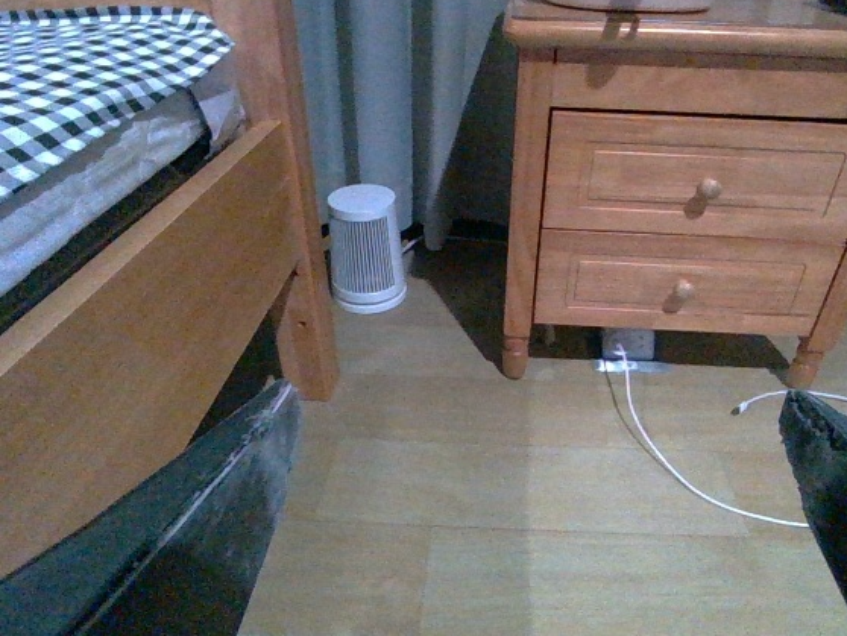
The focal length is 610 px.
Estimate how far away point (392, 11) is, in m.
0.964
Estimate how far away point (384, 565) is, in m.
0.651
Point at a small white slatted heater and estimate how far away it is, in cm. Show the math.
Location: (369, 286)
Edge pixels: (356, 186), (372, 312)
Span in the image = sqrt((372 - 356)**2 + (312 - 186)**2) = 127 px
Real span ~ 21.0 cm
Depth = focal length * real span / span in the image = 610 * 21.0 / 127 = 100.9 cm
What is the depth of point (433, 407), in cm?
84.9
